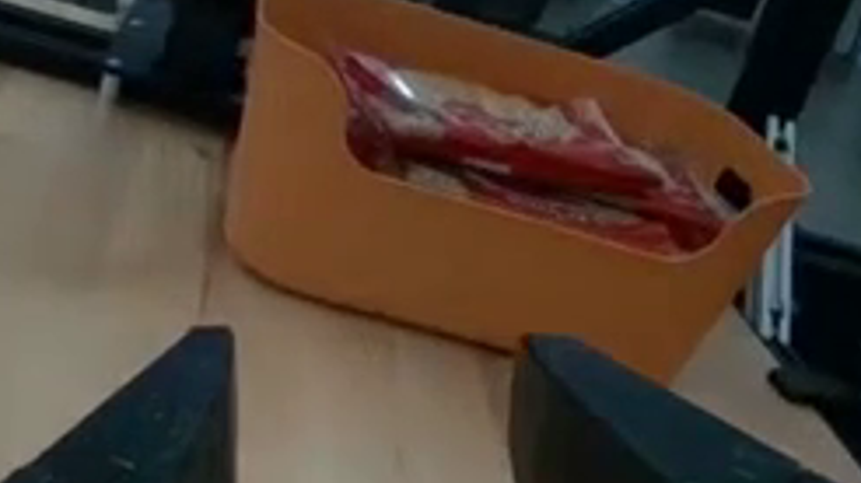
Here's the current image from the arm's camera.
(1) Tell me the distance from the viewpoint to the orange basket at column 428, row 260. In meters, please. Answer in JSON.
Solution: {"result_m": 0.53}
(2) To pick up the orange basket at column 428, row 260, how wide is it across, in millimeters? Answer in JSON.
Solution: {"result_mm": 246}
